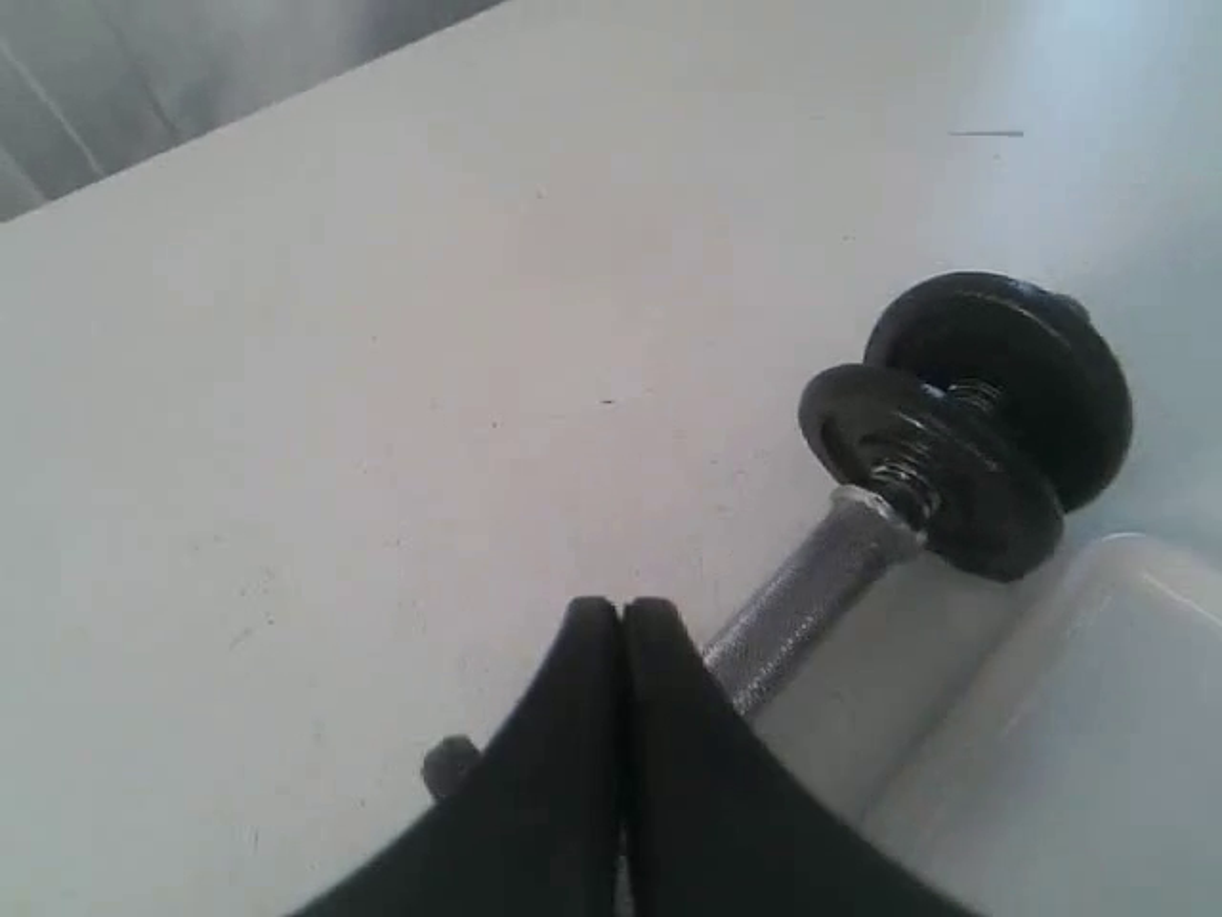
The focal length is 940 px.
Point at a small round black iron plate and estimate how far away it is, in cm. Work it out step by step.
Location: (995, 329)
Edges: (912, 288), (1128, 448)
Size in the image = sqrt((1128 - 912)**2 + (448 - 288)**2) = 269 px
Actual size ~ 8.8 cm
Distance = focal length * actual size / size in the image = 940 * 8.8 / 269 = 30.8 cm
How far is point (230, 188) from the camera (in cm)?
52.2
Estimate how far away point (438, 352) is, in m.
0.422
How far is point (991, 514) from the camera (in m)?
0.297
